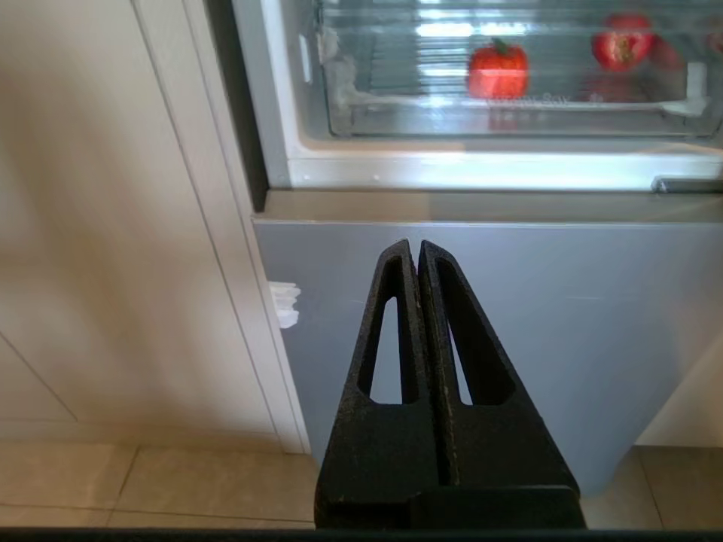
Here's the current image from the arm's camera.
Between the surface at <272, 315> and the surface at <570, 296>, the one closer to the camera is the surface at <570, 296>.
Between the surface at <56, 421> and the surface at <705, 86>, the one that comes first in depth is the surface at <705, 86>.
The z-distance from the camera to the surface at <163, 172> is 24.6 inches.
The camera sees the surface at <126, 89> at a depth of 21.6 inches.
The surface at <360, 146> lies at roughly 22.7 inches from the camera.
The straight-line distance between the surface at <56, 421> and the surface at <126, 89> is 36.6 inches.
